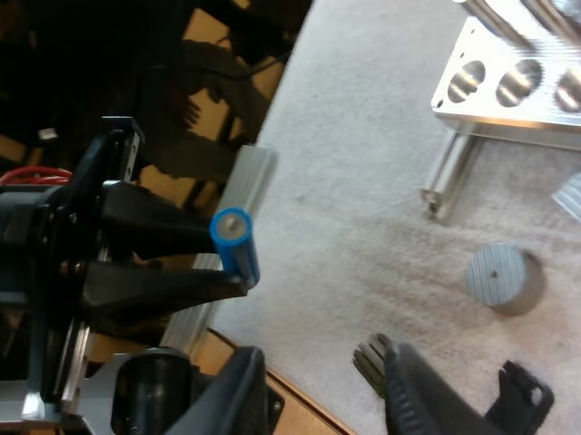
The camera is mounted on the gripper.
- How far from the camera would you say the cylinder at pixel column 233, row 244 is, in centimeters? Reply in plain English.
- From the viewpoint of this photo, the cylinder at pixel column 233, row 244 is 23.9 centimeters away.
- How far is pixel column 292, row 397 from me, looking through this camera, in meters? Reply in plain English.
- From where the picture was taken, pixel column 292, row 397 is about 0.581 meters away.
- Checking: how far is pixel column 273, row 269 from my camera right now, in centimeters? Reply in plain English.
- The range from the camera to pixel column 273, row 269 is 68.3 centimeters.
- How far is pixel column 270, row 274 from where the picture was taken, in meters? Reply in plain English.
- In camera coordinates, pixel column 270, row 274 has a depth of 0.687 meters.
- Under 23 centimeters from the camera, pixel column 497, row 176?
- nope
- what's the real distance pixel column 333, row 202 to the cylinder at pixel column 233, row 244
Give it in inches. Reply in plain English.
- Measured point to point, pixel column 333, row 202 and the cylinder at pixel column 233, row 244 are 16.0 inches apart.
